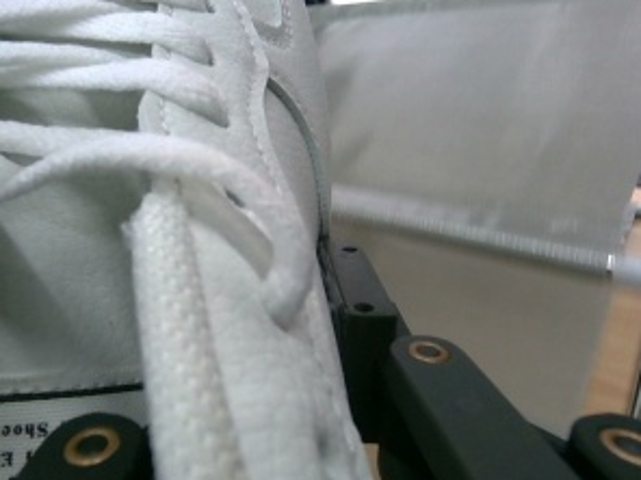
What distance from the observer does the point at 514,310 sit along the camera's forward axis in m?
0.389

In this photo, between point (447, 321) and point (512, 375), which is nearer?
point (512, 375)

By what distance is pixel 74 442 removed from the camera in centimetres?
5.8

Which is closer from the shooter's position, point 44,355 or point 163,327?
point 163,327

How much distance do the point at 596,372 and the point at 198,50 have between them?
0.349 metres

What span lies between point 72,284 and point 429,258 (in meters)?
0.387

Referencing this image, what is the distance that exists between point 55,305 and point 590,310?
0.384 m

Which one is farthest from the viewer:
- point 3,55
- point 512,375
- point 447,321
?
point 447,321

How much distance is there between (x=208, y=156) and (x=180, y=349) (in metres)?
0.034

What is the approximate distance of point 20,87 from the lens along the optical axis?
0.292 ft

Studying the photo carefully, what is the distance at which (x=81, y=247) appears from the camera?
0.090 metres

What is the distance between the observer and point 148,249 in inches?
2.64

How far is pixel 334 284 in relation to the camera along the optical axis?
95 millimetres

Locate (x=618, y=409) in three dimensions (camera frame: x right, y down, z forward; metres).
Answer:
(0.189, 0.109, 0.321)

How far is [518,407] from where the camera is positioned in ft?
1.095

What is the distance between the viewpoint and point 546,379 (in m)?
0.343

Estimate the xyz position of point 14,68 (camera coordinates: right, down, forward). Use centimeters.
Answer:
(-6.1, -3.5, 8.8)

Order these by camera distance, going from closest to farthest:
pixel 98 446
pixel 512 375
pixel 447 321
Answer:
pixel 98 446
pixel 512 375
pixel 447 321

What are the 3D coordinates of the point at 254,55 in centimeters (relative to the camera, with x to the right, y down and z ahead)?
(-1.5, -4.2, 10.7)

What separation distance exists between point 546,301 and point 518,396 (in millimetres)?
88

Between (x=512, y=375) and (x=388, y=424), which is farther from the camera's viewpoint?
(x=512, y=375)

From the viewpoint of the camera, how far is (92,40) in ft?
0.321

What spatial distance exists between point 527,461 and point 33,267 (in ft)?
0.299
